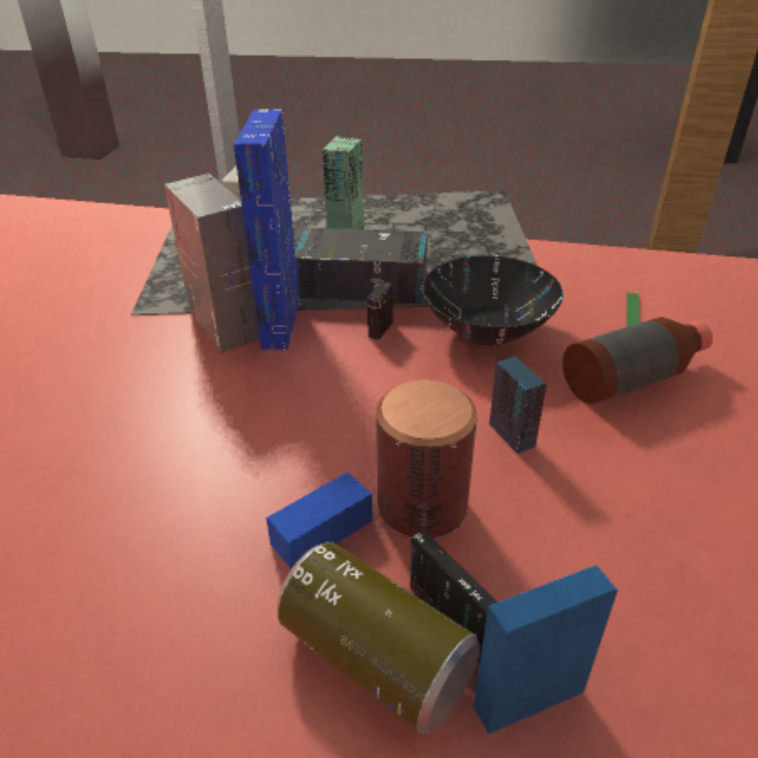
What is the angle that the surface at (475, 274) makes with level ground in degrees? 54 degrees
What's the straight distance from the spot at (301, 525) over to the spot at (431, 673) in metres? 0.161 meters
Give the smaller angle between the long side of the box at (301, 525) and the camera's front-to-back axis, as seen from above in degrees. 51 degrees
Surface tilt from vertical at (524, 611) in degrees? 90 degrees
